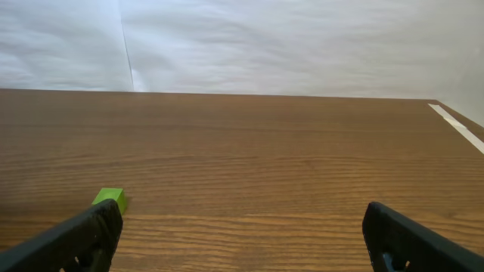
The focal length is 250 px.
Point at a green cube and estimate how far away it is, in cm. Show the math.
Location: (108, 193)
Edges: (98, 193), (126, 203)
Size in the image = √((126 − 98)² + (203 − 193)²) = 30 px
Actual size ≈ 3.4 cm
Distance = focal length × actual size ÷ size in the image = 250 × 3.4 ÷ 30 = 28.3 cm
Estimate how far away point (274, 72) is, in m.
0.619
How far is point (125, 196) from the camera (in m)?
0.333
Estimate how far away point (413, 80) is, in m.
0.646
